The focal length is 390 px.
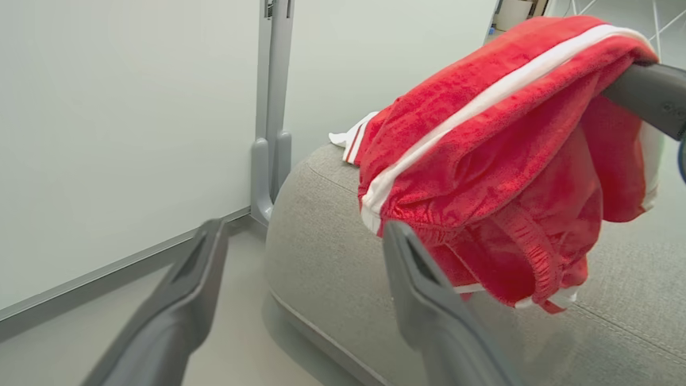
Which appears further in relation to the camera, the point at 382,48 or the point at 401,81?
the point at 401,81

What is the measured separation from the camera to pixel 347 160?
503 millimetres

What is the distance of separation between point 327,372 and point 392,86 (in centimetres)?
77.7

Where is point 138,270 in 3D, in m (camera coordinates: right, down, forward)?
(-0.408, 0.155, 0.725)

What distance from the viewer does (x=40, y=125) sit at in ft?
1.506

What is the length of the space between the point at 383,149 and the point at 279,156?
64.0 centimetres

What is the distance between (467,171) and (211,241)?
0.157 m

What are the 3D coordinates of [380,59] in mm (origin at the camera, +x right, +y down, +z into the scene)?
(94, -334, 1002)

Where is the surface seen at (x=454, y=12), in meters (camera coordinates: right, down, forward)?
(0.321, -0.524, 1.179)

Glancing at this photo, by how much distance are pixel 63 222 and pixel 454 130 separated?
584 mm

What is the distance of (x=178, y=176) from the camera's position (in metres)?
0.667

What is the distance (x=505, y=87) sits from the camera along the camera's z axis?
199 millimetres

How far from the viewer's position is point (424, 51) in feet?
3.758

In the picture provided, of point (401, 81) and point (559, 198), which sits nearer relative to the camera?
point (559, 198)

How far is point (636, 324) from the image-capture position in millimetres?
348

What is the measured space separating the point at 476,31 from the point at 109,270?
4.251ft

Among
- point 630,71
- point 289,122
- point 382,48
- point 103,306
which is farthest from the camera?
point 382,48

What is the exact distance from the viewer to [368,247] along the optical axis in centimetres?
45.0

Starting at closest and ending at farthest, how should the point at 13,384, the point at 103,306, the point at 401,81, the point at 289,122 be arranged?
1. the point at 13,384
2. the point at 103,306
3. the point at 289,122
4. the point at 401,81

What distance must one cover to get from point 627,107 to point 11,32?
573mm

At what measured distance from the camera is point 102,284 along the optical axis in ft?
2.214

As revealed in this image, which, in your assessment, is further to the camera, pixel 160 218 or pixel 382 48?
pixel 382 48

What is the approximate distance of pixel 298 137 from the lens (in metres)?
0.891
